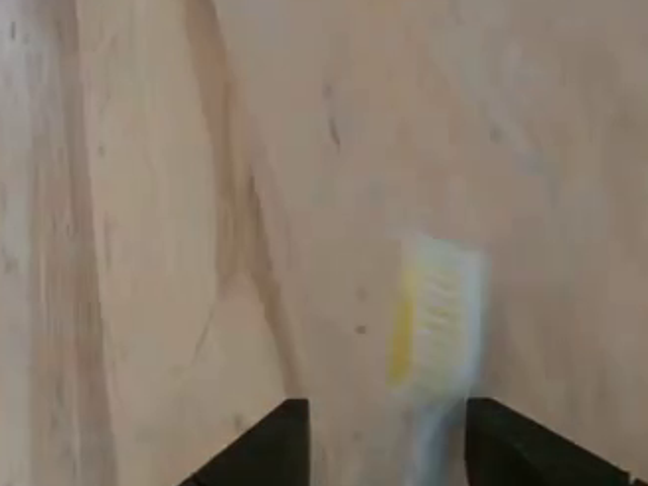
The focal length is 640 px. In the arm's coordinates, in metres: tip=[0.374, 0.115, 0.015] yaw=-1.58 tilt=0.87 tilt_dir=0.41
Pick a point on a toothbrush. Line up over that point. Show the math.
Toothbrush: at (431, 378)
Spot straight below the gripper: (417, 442)
Error right in the picture ≈ 0.004 m
Error up in the picture ≈ 0.012 m
Picture right, in the arm's axes = (cos(yaw), sin(yaw)) = (cos(-1.58), sin(-1.58)) = (-0.009, -1.000)
Picture up, in the arm's axes = (-sin(yaw), cos(yaw)) = (1.000, -0.009)
Move = error right × picture right + error up × picture up = 0.004 × (-0.009, -1.000) + 0.012 × (1.000, -0.009) = (0.012, -0.004) m
New position = tip + move = (0.374, 0.115) + (0.012, -0.004) = (0.386, 0.111) m
Distance to move = √(0.012² + (-0.004)²) = 0.013 m
Lined up to begin with (within 0.02 m)? 0.013 < 0.02, so yes
